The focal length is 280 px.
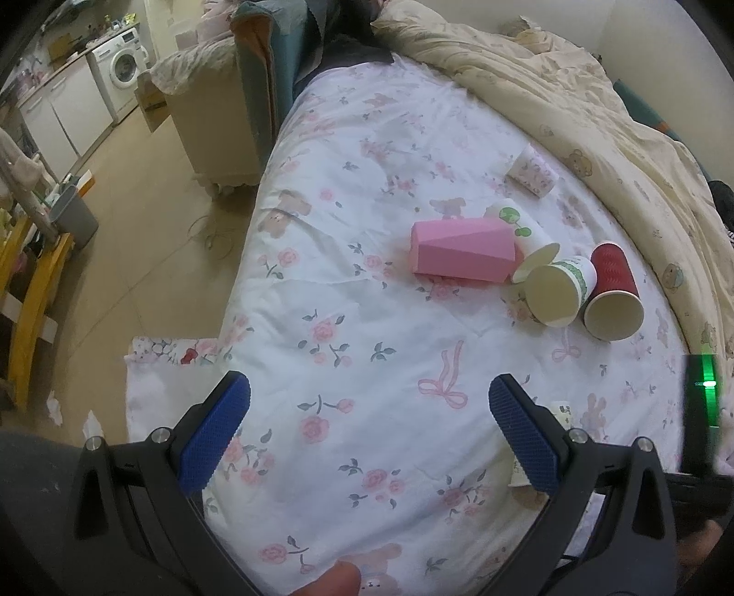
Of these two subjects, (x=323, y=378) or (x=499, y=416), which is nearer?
(x=499, y=416)

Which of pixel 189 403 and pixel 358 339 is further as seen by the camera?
pixel 189 403

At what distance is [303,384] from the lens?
0.702 ft

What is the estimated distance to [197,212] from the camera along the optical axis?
898mm

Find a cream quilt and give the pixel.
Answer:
(596,106)

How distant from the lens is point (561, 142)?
0.403m

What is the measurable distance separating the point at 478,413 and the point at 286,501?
18.0cm

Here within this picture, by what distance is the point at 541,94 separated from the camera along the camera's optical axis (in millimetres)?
447

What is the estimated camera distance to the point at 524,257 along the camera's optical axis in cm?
25.3

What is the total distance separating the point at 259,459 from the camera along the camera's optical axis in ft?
0.560

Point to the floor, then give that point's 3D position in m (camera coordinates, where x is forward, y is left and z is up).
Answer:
(151,256), at (0.816, 0.806, 0.139)

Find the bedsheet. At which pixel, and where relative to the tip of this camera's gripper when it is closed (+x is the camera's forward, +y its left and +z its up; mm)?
(367, 343), offset (114, 1, -8)

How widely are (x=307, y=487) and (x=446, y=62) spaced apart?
0.887 meters

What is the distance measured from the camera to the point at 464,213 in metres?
0.336

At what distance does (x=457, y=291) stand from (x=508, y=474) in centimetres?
19.4

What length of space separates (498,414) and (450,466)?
0.464 ft

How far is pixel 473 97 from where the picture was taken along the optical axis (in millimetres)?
519

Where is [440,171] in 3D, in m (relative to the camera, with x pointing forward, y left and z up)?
(0.366, -0.102, 0.174)

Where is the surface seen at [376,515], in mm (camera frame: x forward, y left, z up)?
(170, -6, -172)

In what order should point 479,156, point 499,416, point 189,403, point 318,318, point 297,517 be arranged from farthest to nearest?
point 189,403
point 479,156
point 318,318
point 297,517
point 499,416
